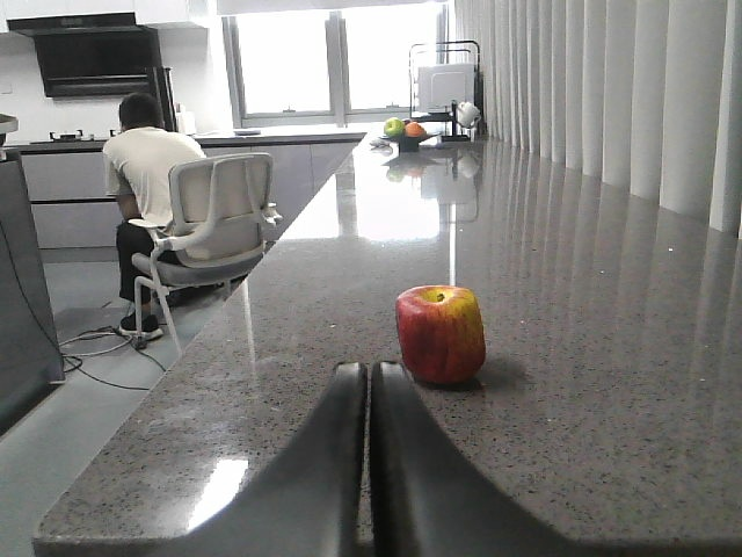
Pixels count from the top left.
So how far away from us is the apple near (x=442, y=334) in this picture? Use a full sentence.

The camera's distance to the apple near (x=442, y=334) comes out to 402 millimeters.

What is the true 3D distance from the apple near (x=442, y=334) to the speckled counter near (x=603, y=383)? Use a full sentence.

The distance from the apple near (x=442, y=334) to the speckled counter near (x=603, y=383) is 126 millimeters.

the apple near (x=442, y=334) broader than 40 millimeters
True or false?

true

what depth is the speckled counter near (x=603, y=383) at
Use a full sentence.

Seen from the camera, the speckled counter near (x=603, y=383) lies at a depth of 418 millimeters.

